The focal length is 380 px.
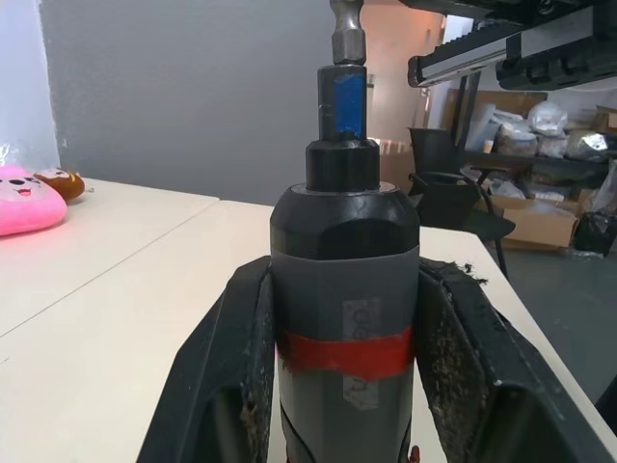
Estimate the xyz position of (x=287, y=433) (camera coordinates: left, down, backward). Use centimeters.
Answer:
(0.5, 5.0, -9.4)

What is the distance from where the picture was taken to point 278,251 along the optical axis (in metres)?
0.081

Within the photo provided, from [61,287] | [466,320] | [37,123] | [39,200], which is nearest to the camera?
[466,320]

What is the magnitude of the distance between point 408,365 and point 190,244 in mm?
385

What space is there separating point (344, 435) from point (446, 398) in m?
0.025

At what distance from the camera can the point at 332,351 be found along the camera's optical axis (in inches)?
3.06

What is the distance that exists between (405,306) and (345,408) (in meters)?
0.025

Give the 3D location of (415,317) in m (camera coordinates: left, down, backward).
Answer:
(-0.023, 0.019, -0.082)

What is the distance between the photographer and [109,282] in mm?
336

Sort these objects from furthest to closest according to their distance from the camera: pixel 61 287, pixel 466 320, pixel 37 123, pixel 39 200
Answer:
1. pixel 37 123
2. pixel 39 200
3. pixel 61 287
4. pixel 466 320

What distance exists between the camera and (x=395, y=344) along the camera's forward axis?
0.259ft

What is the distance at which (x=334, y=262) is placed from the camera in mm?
74

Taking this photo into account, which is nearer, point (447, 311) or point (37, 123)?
point (447, 311)

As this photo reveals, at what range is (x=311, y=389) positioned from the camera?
82mm

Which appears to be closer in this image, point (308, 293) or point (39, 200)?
point (308, 293)

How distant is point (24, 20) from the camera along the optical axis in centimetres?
66.7

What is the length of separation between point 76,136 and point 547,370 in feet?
2.953

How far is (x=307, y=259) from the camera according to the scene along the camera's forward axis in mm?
76

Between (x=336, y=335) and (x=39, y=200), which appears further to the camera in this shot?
(x=39, y=200)

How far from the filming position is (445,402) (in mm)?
70

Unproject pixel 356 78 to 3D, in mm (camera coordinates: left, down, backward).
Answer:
(-10, -31, -77)

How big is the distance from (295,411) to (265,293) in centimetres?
3.0
